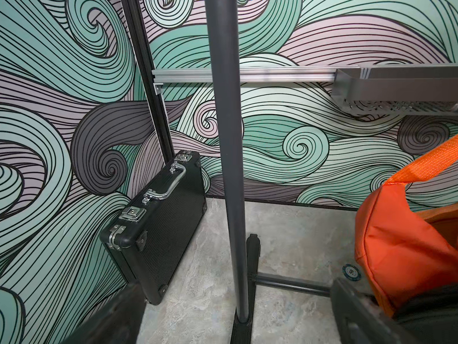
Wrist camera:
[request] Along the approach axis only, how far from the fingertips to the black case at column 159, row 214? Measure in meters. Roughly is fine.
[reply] About 0.24 metres
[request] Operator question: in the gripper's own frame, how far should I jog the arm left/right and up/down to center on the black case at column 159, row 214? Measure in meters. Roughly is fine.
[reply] Left: 0.15 metres, down: 0.14 metres
